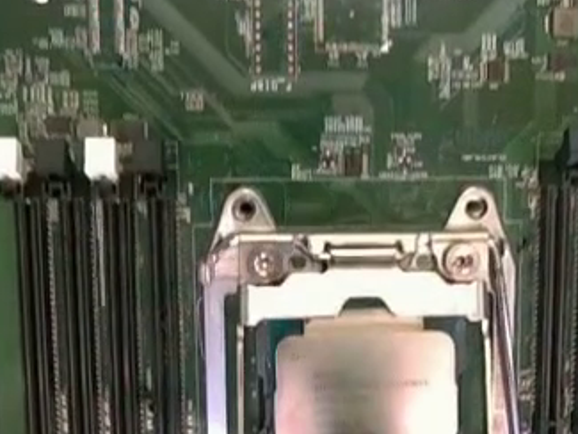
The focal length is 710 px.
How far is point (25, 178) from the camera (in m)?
0.154
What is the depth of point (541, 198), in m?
0.171
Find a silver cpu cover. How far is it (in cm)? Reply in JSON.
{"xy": [363, 399], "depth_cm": 16.7}
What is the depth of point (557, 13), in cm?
16.7
